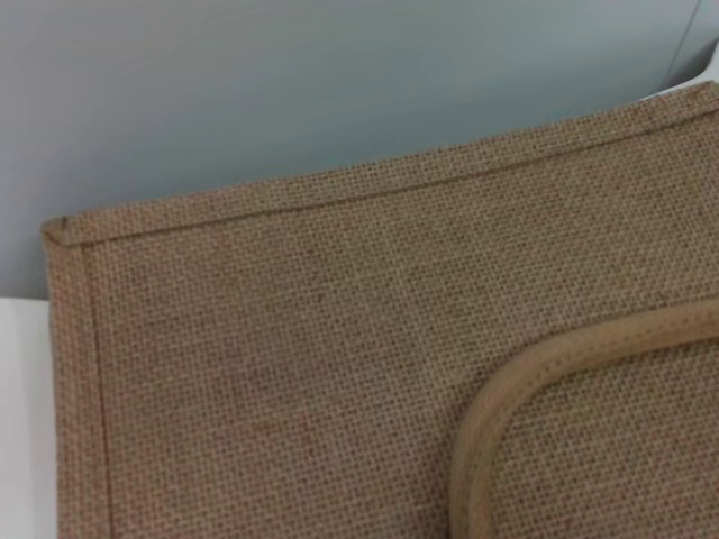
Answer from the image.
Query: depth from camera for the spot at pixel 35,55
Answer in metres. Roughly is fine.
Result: About 0.23 metres
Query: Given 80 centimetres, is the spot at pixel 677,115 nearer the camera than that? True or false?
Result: True
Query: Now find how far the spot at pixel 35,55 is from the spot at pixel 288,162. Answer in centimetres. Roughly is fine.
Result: About 11 centimetres
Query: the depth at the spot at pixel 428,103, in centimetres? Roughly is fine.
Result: About 31 centimetres
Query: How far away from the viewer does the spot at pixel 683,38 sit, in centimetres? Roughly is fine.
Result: About 37 centimetres
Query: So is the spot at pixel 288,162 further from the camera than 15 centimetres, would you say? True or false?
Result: True
